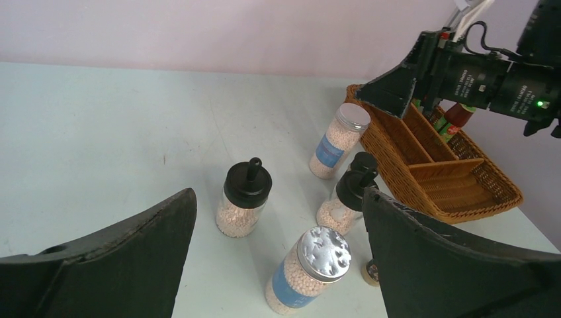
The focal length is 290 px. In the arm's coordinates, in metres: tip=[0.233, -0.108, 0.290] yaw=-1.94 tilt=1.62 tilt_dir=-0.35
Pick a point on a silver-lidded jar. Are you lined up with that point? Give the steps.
Silver-lidded jar: at (314, 265)
Going straight down, the gripper lands: below the picture
Error right in the picture ≈ 0.077 m
Error up in the picture ≈ 0.026 m
Picture right, in the arm's axes = (cos(yaw), sin(yaw)) = (cos(-1.94), sin(-1.94)) = (-0.361, -0.933)
Picture up, in the arm's axes = (-sin(yaw), cos(yaw)) = (0.933, -0.361)
Move = error right × picture right + error up × picture up = 0.077 × (-0.361, -0.933) + 0.026 × (0.933, -0.361) = (-0.004, -0.081) m
Target = tip + move = (0.233, -0.108) + (-0.004, -0.081) = (0.229, -0.189) m
Length of the move = √((-0.004)² + (-0.081)²) = 0.081 m
Lined up (within 0.02 m)? 0.081 ≥ 0.02, so no
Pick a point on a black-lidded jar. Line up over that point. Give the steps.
Black-lidded jar: at (248, 183)
Going straight down, the gripper lands: below the picture
Error right in the picture ≈ 0.007 m
Error up in the picture ≈ 0.138 m
Picture right, in the arm's axes = (cos(yaw), sin(yaw)) = (cos(-1.94), sin(-1.94)) = (-0.361, -0.933)
Picture up, in the arm's axes = (-sin(yaw), cos(yaw)) = (0.933, -0.361)
Move = error right × picture right + error up × picture up = 0.007 × (-0.361, -0.933) + 0.138 × (0.933, -0.361) = (0.126, -0.056) m
Target = tip + move = (0.233, -0.108) + (0.126, -0.056) = (0.359, -0.164) m
Length of the move = √(0.126² + (-0.056)²) = 0.138 m
Lined up to begin with (within 0.02 m)? 0.138 ≥ 0.02, so no
